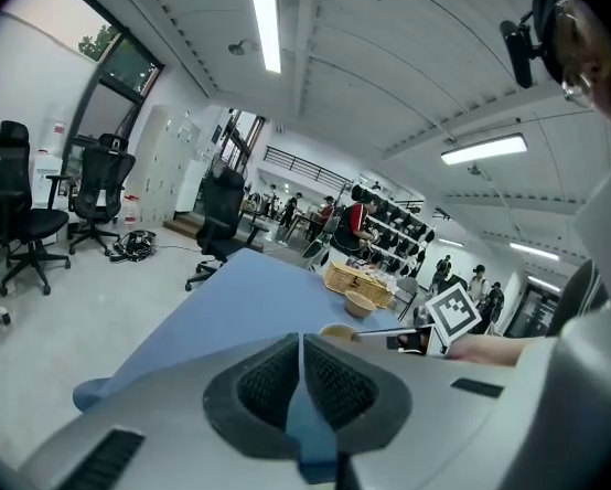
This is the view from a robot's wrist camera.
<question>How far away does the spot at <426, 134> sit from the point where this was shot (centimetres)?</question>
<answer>Approximately 191.8 cm.</answer>
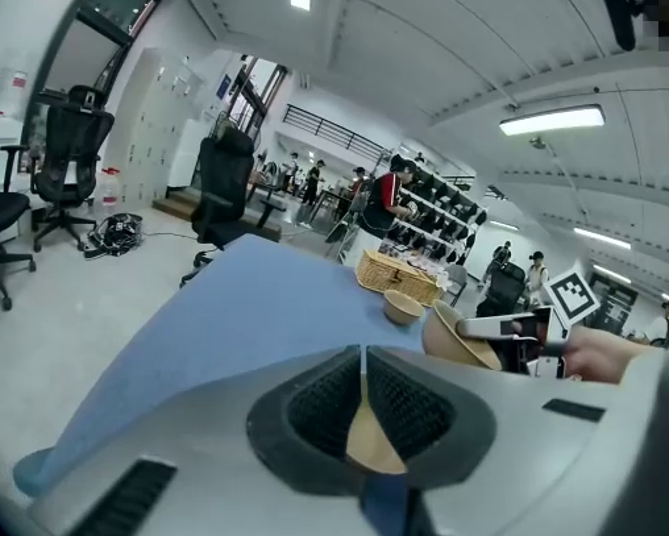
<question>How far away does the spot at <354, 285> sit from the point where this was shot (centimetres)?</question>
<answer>Approximately 61.6 cm.</answer>
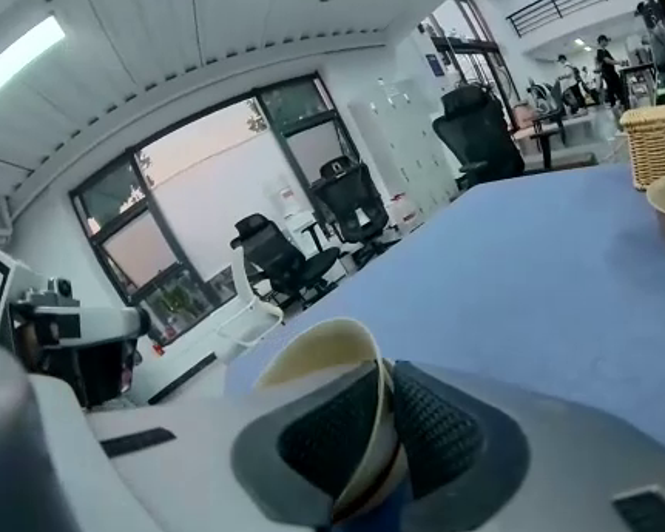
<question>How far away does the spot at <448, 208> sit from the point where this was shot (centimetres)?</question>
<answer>Approximately 49.1 cm.</answer>
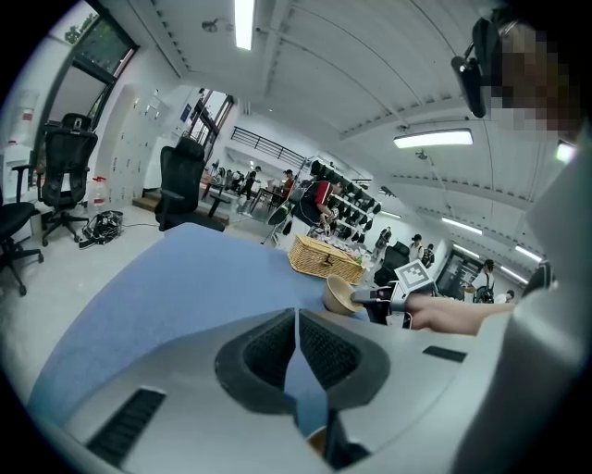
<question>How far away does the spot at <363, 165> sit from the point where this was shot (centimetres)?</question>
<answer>Approximately 321.5 cm.</answer>
